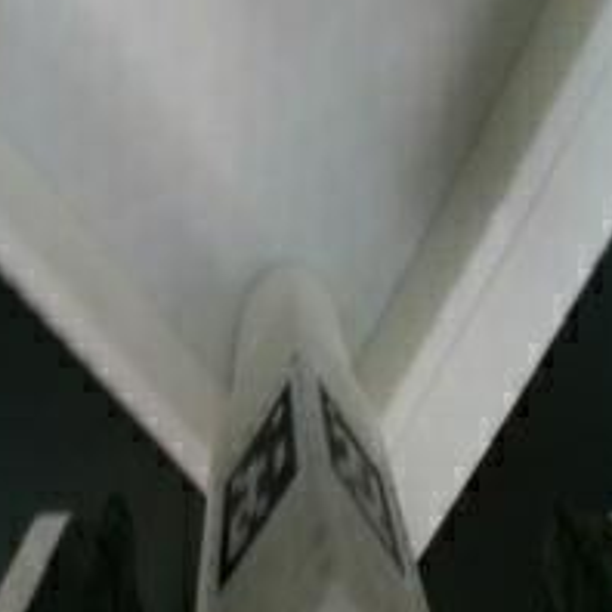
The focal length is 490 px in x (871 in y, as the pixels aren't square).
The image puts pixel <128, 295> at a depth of 138 mm.
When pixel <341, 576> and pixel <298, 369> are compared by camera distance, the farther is pixel <298, 369>.
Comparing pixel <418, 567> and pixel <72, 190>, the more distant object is pixel <418, 567>.
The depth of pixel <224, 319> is 150 mm.
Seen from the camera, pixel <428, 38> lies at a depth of 138 mm.
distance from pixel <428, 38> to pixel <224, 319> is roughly 76 mm
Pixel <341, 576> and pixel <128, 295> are 94 mm apart.
